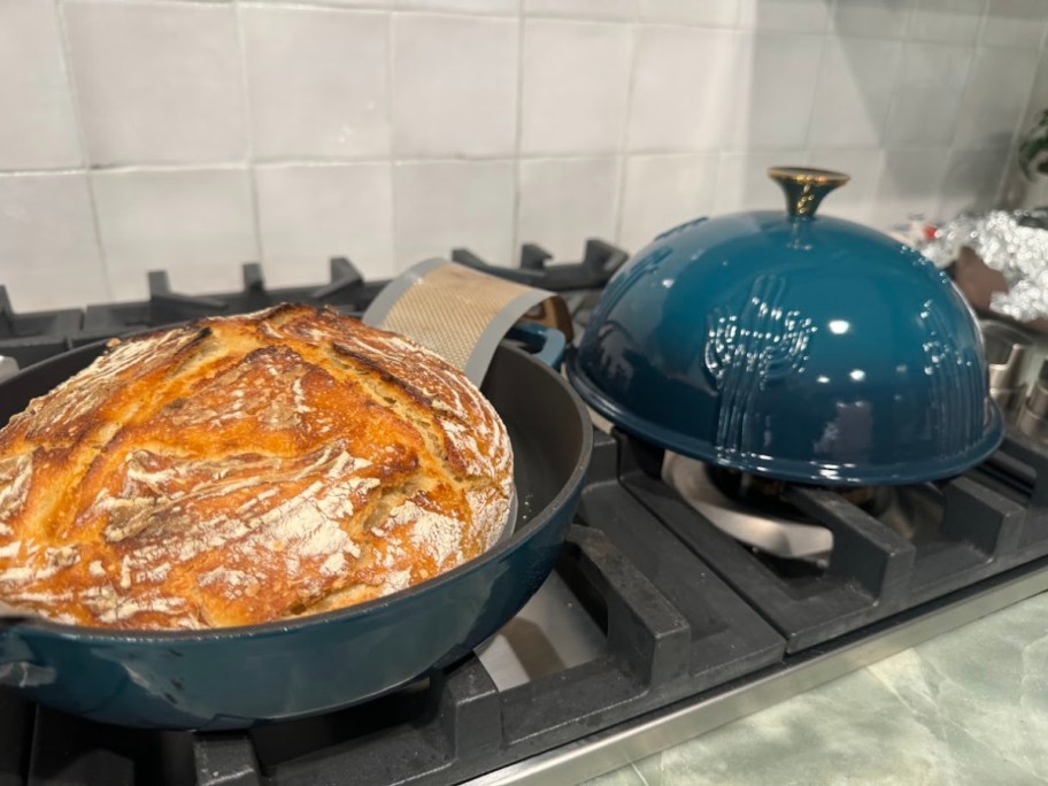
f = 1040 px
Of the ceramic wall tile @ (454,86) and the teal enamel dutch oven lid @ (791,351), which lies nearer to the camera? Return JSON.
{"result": "teal enamel dutch oven lid"}
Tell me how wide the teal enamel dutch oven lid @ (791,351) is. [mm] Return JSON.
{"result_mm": 255}
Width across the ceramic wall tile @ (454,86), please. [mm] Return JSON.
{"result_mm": 123}
